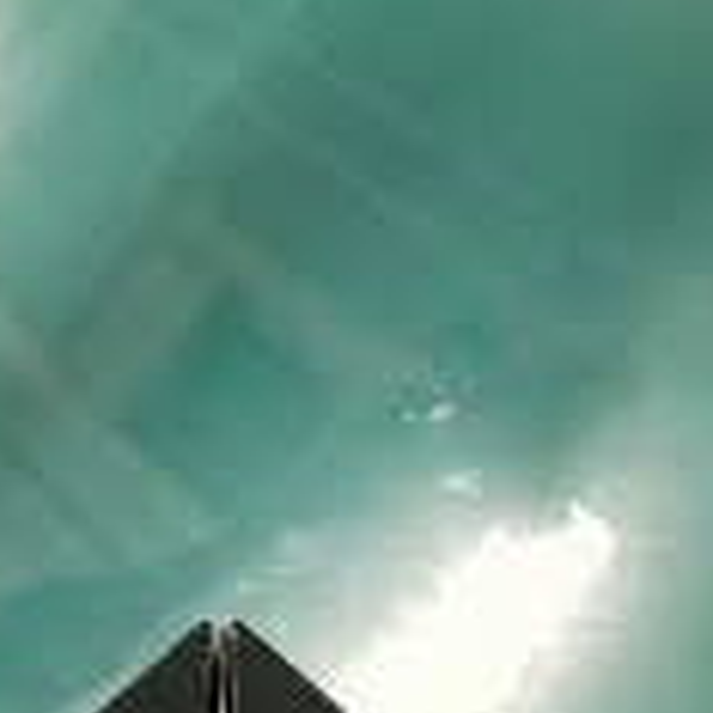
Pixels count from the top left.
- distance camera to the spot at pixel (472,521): 38.0 centimetres
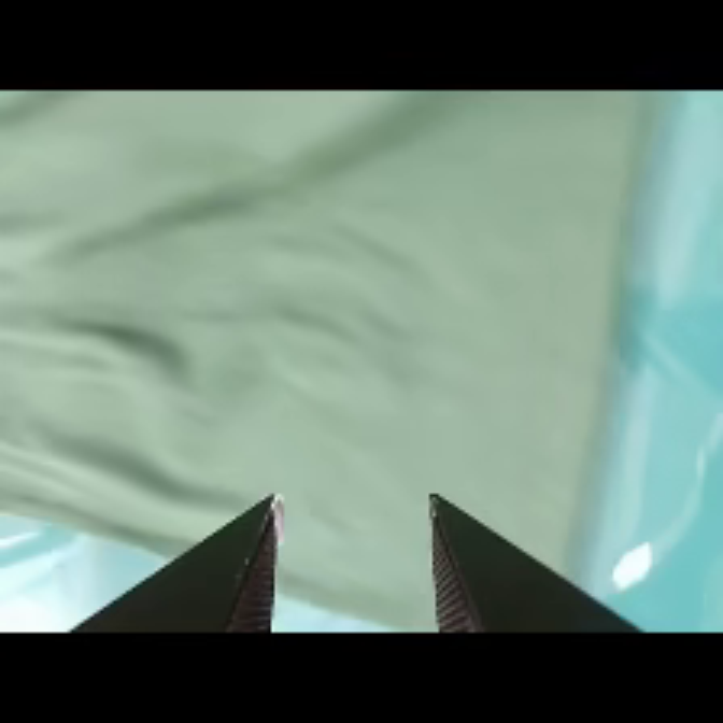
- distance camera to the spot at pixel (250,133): 33.2 centimetres
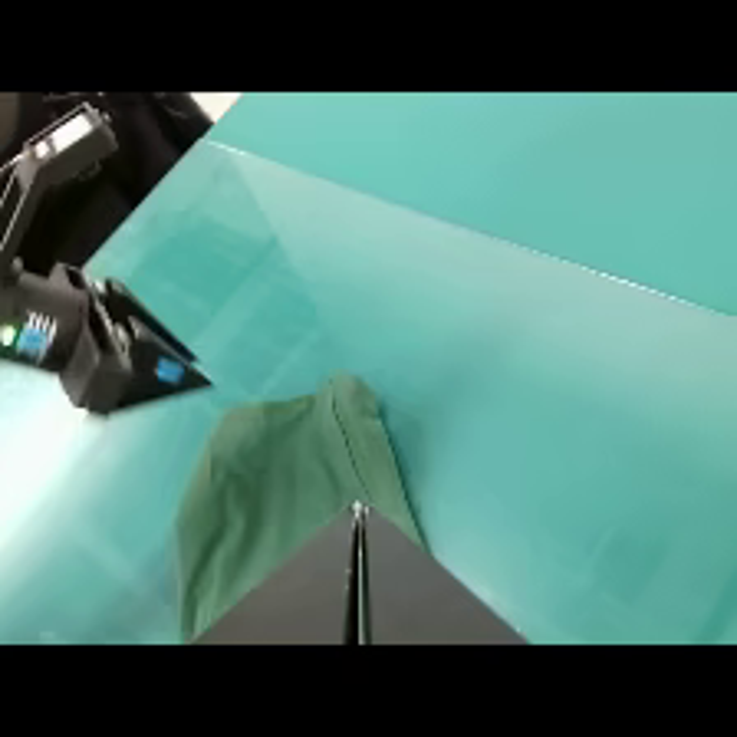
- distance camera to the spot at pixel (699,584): 53.5 centimetres
